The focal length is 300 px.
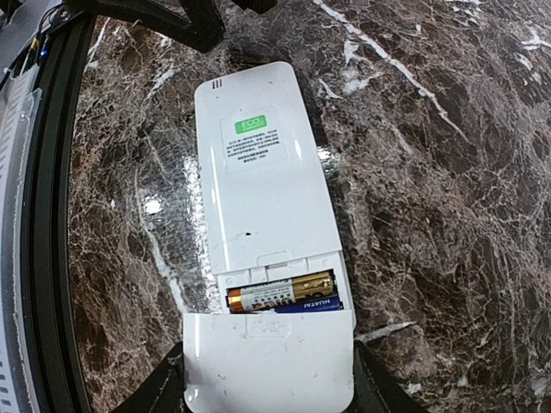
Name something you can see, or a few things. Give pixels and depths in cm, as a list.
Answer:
- batteries (281, 298): 11.2 cm
- white battery cover (266, 386): 7.8 cm

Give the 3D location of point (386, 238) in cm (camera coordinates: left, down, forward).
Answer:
(-5.3, 1.4, 12.4)

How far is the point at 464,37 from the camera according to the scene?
0.146 metres

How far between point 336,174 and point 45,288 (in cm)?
19.4

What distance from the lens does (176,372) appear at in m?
0.080

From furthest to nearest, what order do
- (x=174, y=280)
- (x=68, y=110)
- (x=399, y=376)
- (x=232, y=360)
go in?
(x=68, y=110)
(x=174, y=280)
(x=399, y=376)
(x=232, y=360)

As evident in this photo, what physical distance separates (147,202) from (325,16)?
0.543 ft

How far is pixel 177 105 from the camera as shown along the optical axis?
0.553 ft

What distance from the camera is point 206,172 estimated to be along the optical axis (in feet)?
0.432

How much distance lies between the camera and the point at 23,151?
19.1 cm

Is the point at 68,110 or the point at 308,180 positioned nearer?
the point at 308,180

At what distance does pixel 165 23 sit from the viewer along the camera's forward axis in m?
0.106

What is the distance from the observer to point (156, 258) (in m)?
0.143

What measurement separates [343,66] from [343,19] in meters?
0.046

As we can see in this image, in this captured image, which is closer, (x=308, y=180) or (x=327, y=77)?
(x=308, y=180)

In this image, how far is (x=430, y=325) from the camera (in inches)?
4.31

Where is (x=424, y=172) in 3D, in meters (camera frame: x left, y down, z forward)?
(-0.076, -0.017, 0.129)

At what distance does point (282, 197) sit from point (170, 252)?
66mm
